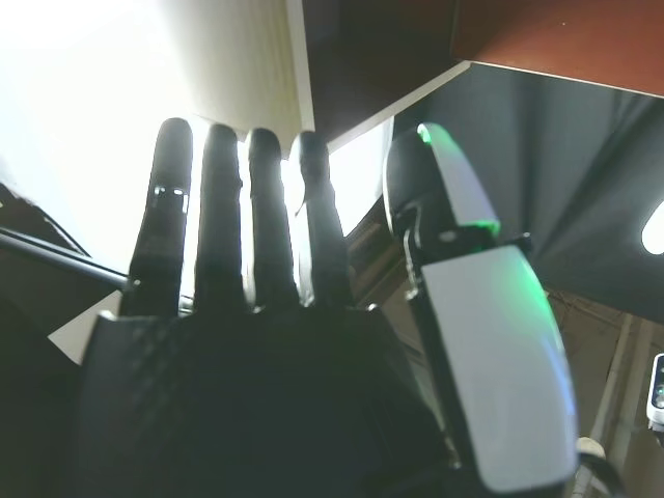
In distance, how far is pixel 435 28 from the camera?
15.14 inches

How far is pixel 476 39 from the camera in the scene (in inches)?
14.90

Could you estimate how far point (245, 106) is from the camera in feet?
0.807

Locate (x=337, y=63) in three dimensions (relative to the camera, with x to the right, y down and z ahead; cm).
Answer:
(-0.3, -20.6, 33.1)

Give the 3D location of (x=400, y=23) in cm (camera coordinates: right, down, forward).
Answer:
(6.7, -28.8, 38.6)

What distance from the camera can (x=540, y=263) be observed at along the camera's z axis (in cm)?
89.4

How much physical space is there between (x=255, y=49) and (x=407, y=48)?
0.231 metres

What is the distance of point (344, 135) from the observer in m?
0.269

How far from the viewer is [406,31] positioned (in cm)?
38.7

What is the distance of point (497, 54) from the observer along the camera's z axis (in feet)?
1.228

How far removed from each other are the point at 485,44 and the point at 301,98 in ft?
0.918

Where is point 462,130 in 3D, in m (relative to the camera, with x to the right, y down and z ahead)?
(0.270, -0.338, 0.789)

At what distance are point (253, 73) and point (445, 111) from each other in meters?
0.671

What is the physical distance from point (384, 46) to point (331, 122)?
0.565ft

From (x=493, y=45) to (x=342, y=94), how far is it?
20.3 centimetres

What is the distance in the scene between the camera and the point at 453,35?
38.8 cm

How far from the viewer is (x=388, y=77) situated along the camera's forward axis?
33.3 cm
